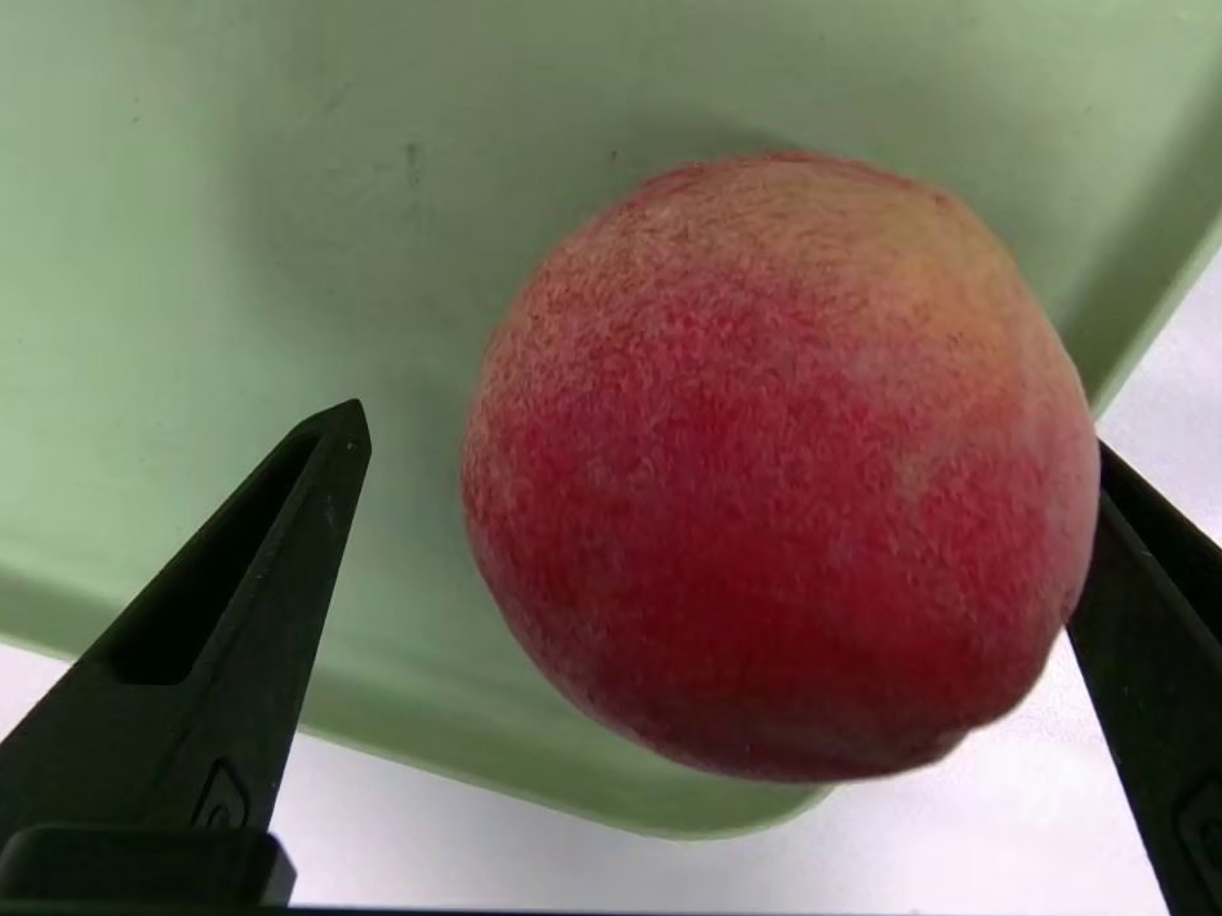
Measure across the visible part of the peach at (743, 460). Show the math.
Actual size: about 6.3 cm
Edges: (468, 418), (1096, 515)
Size in pixels = sqrt((1096 - 468)^2 + (515 - 418)^2) = 635 px
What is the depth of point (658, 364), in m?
0.076
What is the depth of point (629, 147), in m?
0.121
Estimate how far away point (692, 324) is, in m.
0.076
